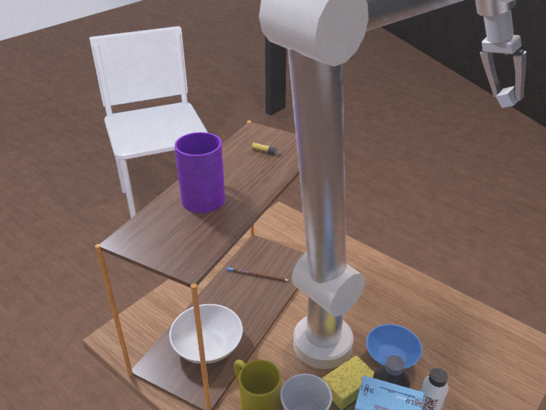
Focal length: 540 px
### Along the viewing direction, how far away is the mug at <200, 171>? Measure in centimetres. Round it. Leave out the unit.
87

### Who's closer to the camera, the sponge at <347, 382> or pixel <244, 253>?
sponge at <347, 382>

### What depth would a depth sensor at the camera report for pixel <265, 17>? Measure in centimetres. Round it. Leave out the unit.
66

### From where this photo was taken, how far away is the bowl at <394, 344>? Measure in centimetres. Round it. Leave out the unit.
110

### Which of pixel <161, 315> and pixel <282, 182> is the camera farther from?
pixel <161, 315>

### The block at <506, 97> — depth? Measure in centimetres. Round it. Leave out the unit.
114

